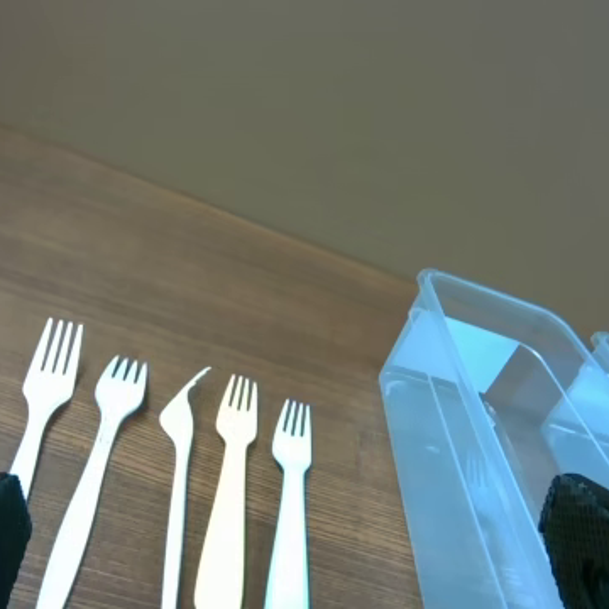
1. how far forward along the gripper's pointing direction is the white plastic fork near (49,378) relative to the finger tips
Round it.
20 cm.
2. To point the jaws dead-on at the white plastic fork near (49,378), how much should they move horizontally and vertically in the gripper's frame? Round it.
Left by 14 cm, then down by 11 cm.
